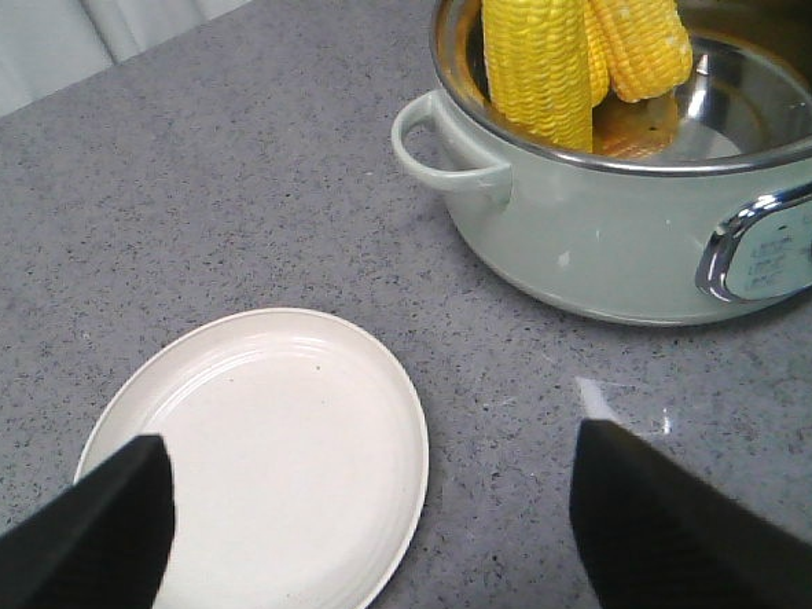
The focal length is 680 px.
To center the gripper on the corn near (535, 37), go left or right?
Right.

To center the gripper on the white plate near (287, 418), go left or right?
Left.

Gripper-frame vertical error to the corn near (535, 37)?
Up: 7 centimeters.

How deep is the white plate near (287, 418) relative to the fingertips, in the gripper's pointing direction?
24 centimeters.

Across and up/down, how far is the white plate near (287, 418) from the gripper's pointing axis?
Left: 4 centimeters, then down: 14 centimeters.

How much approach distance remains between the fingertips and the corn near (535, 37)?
22 centimeters.

